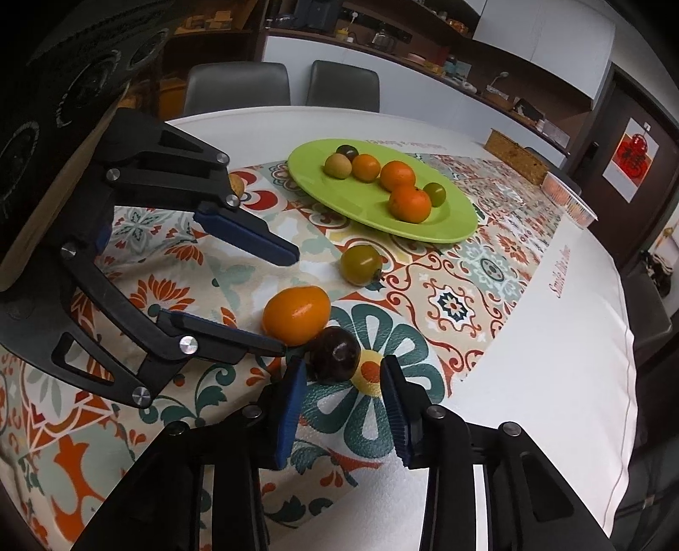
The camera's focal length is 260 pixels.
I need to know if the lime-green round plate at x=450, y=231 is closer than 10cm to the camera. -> nope
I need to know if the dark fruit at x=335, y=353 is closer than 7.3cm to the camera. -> nope
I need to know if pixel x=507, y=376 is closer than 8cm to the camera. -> nope
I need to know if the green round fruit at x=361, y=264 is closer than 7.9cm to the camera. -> nope
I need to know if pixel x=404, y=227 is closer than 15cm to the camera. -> nope
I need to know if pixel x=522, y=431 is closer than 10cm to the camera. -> yep
